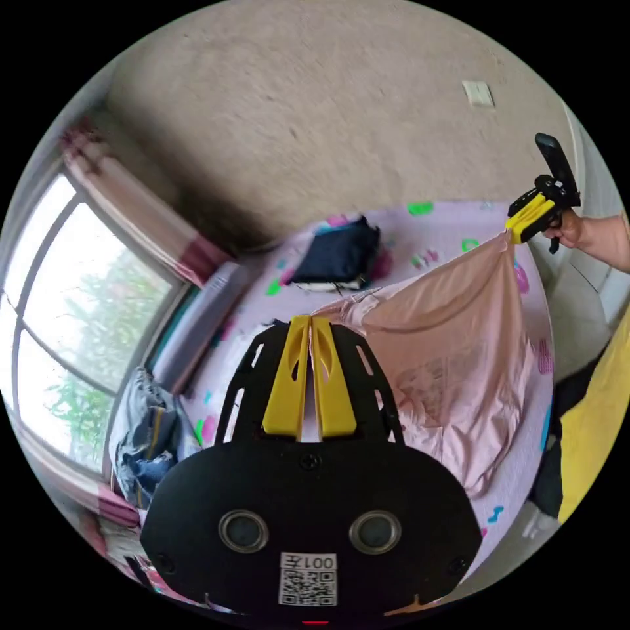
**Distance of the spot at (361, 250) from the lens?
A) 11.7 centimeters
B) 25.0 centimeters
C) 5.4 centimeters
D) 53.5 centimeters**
D

